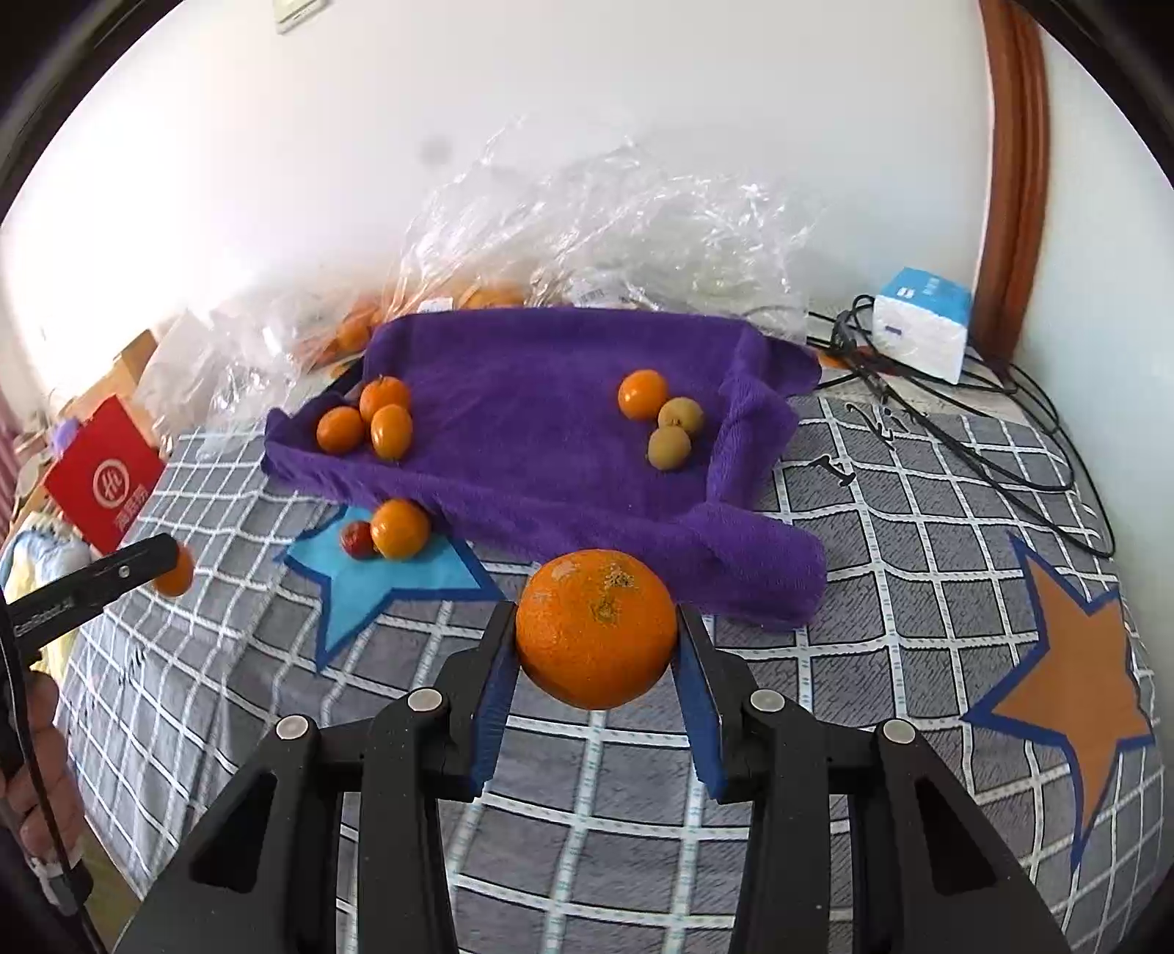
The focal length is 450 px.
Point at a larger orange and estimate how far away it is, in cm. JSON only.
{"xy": [596, 639], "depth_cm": 9.8}
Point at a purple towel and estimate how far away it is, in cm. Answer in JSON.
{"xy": [529, 412], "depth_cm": 31.1}
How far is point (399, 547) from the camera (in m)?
0.229
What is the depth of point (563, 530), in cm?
20.5
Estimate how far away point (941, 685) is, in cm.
14.3
